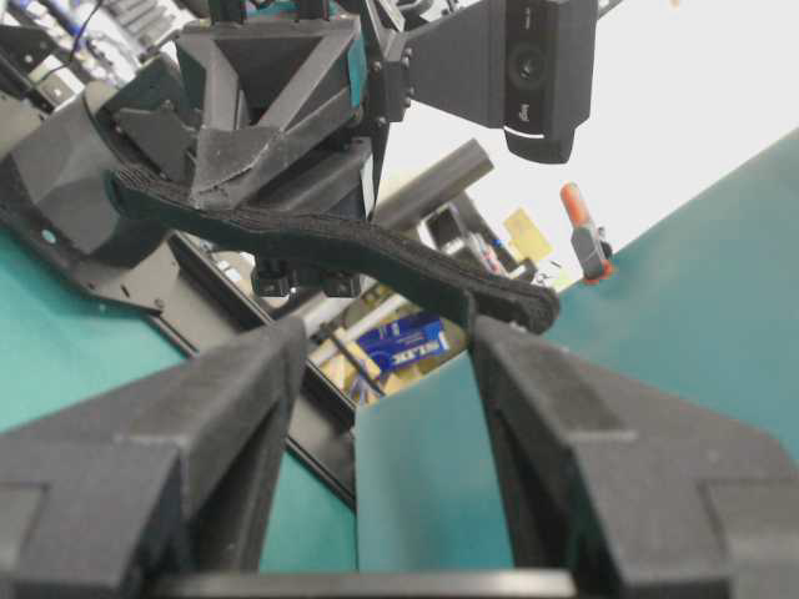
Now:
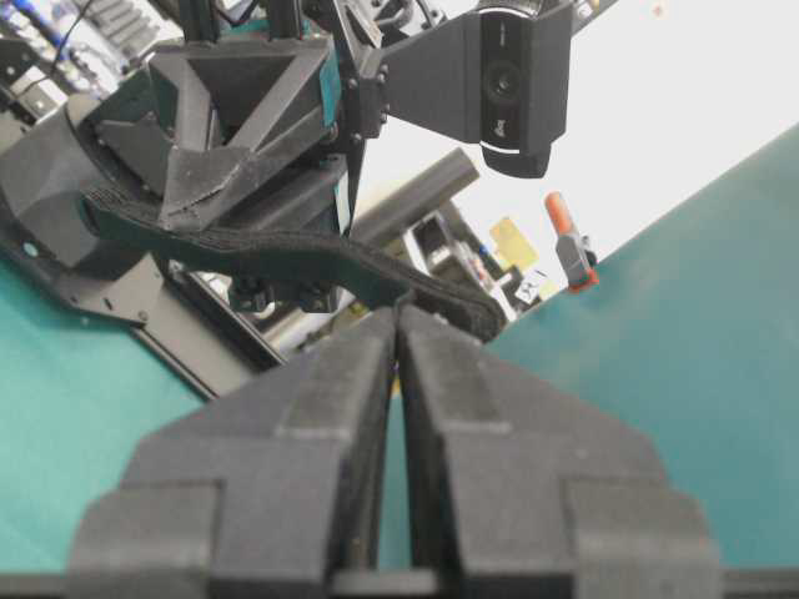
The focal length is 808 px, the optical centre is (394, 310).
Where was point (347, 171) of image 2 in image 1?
[372, 155]
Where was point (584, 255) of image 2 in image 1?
[600, 246]
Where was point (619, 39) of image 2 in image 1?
[636, 30]
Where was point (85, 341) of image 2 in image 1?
[103, 328]
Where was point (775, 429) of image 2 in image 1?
[794, 422]
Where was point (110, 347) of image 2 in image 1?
[127, 334]
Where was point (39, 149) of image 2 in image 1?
[57, 136]
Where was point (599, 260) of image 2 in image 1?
[615, 251]
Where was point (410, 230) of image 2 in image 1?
[423, 221]
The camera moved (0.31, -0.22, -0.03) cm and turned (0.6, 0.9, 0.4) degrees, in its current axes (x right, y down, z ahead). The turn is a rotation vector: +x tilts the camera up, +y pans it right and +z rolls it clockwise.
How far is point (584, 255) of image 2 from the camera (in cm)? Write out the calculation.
Same point in image 1: (600, 246)
Lens distortion: small
With the camera's turn undone = (600, 246) rotated by (-0.6, -0.9, -0.4) degrees = (586, 253)
Shift in x = 586 − 584 = 2 px, too small to triangulate
Depth by eye ≈ 87.7 cm
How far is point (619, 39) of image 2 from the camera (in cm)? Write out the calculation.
Same point in image 1: (636, 30)
Lens distortion: small
With the camera's turn undone = (636, 30) rotated by (-0.6, -0.9, -0.4) degrees = (619, 39)
Shift in x = 619 − 619 = 0 px, too small to triangulate
Depth by eye ≈ 339.6 cm
